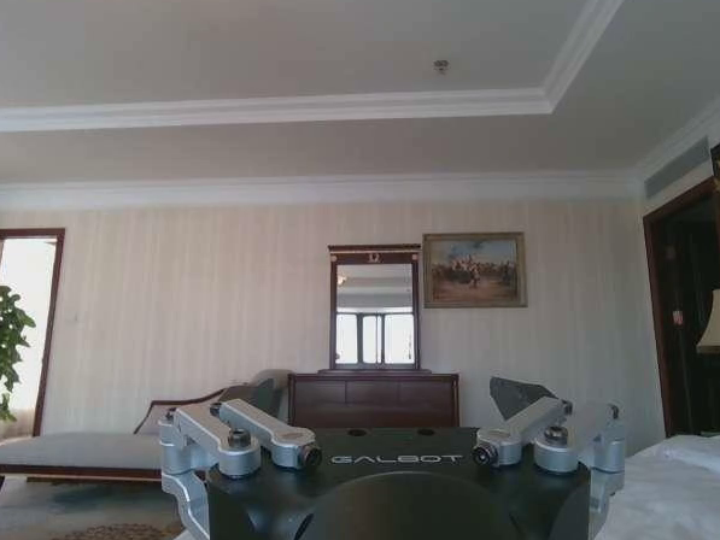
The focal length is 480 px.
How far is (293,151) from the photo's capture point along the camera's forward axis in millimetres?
3576

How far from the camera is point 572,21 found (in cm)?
242.5

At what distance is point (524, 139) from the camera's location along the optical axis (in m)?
3.406

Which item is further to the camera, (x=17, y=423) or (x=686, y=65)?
(x=17, y=423)

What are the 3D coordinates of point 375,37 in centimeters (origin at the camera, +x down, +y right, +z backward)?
(-123.3, 8.3, -253.8)

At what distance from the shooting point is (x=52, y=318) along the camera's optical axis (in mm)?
3958

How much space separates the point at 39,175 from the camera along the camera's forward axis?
3957mm

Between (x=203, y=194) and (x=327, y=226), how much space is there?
3.707 ft

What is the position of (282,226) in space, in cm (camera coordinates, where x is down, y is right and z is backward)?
(-37.1, -65.4, -403.6)

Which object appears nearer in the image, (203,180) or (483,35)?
(483,35)

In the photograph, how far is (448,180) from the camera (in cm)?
403.3

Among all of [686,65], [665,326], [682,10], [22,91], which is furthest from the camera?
[665,326]

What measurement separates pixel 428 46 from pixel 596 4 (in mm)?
821

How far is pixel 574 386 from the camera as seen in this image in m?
3.641

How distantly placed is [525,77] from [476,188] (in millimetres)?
1213

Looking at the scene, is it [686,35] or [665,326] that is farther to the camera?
[665,326]

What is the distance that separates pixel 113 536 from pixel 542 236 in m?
3.588

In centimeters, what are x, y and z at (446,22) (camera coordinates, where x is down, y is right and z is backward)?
(-125.6, 44.0, -242.3)

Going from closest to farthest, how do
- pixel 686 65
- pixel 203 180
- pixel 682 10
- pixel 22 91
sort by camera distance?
pixel 682 10 → pixel 686 65 → pixel 22 91 → pixel 203 180

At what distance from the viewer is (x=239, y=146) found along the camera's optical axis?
3.483 m

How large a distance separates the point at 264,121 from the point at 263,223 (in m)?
1.104

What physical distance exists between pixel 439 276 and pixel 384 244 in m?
0.528

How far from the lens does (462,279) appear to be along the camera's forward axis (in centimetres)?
384.9
